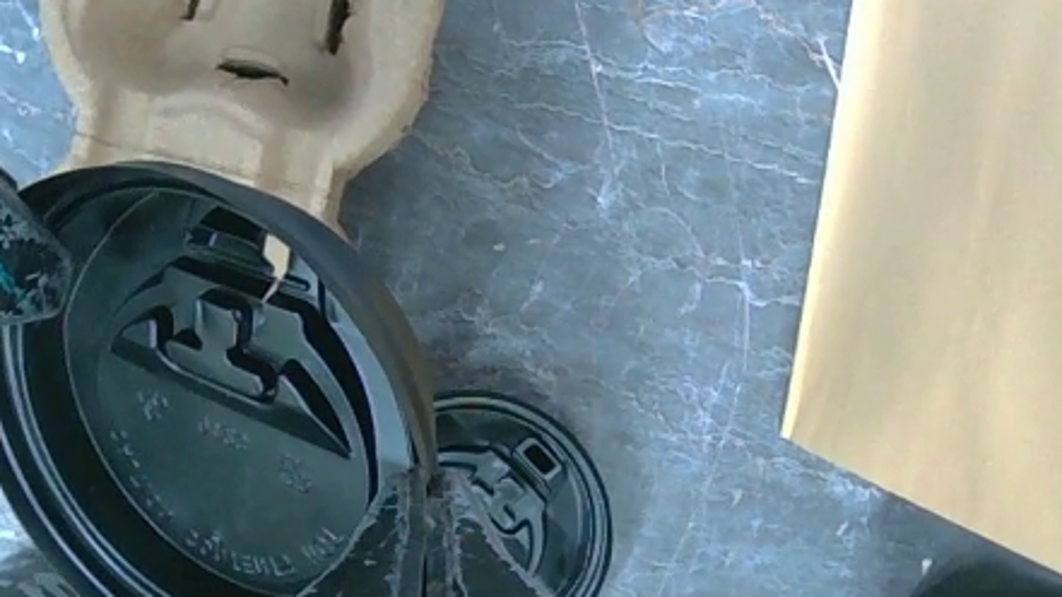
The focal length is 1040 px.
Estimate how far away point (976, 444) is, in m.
0.226
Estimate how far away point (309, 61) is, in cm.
31.9
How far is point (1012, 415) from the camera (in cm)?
21.2
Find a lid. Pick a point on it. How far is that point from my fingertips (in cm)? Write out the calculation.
Where the fingertips would meet: at (426, 494), depth ≈ 15.0 cm
Lid: at (504, 444), depth ≈ 33.7 cm
Forward = object depth - fingertip depth = 33.7 - 15.0 = 18.7 cm
Right of the fingertips ≈ 2.3 cm
Down from the fingertips ≈ 0.5 cm
Total distance = √(forward² + right² + down²) = √(18.7² + 2.3² + 0.5²) = 18.8 cm
